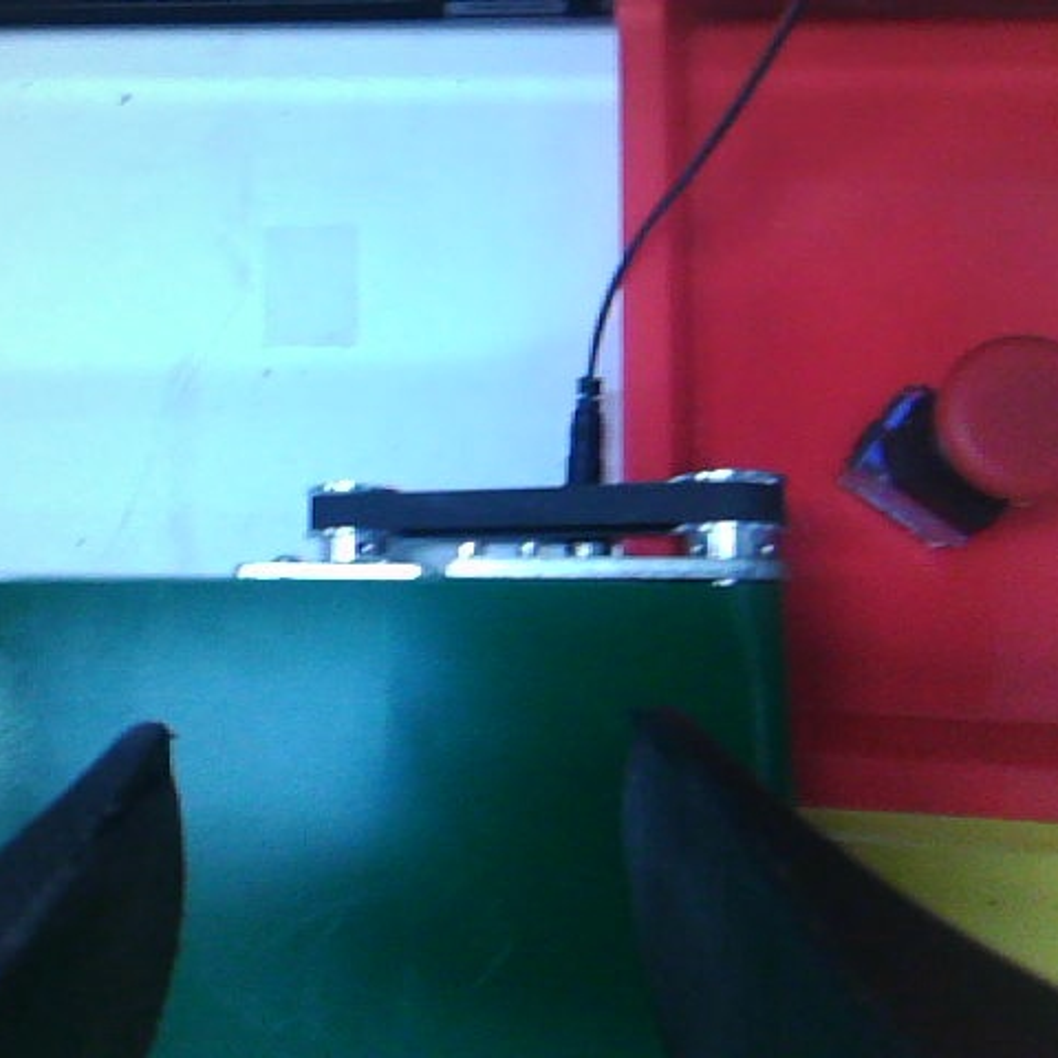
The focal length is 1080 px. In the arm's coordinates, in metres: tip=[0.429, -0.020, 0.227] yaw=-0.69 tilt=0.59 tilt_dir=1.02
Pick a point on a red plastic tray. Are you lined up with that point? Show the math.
Red plastic tray: pixel (900, 208)
Where the gripper would land: (480, 776)
Gap right in the image ≈ 0.129 m
Gap up in the image ≈ 0.162 m
Image right, in the arm's axes = (cos(yaw), sin(yaw)) = (cos(-0.69), sin(-0.69)) = (0.771, -0.637)
Image up, in the arm's axes = (-sin(yaw), cos(yaw)) = (0.637, 0.771)
Move = gap right * image right + gap up * image up = 0.129 * (0.771, -0.637) + 0.162 * (0.637, 0.771) = (0.203, 0.043) m
New position = tip + move = (0.429, -0.020) + (0.203, 0.043) = (0.632, 0.023) m
Distance to move = sqrt(0.203^2 + 0.043^2) = 0.208 m
Lined up (within 0.02 m)? 0.208 >= 0.02, so no
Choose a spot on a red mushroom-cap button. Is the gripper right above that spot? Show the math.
Red mushroom-cap button: pixel (1023, 402)
Where the gripper would land: (480, 776)
Gap right in the image ≈ 0.123 m
Gap up in the image ≈ 0.078 m
Image right, in the arm's axes = (cos(yaw), sin(yaw)) = (cos(-0.69), sin(-0.69)) = (0.771, -0.637)
Image up, in the arm's axes = (-sin(yaw), cos(yaw)) = (0.637, 0.771)
Move = gap right * image right + gap up * image up = 0.123 * (0.771, -0.637) + 0.078 * (0.637, 0.771) = (0.145, -0.018) m
New position = tip + move = (0.429, -0.020) + (0.145, -0.018) = (0.574, -0.038) m
Distance to move = sqrt(0.145^2 + (-0.018)^2) = 0.146 m
Lined up (within 0.02 m)? 0.146 >= 0.02, so no
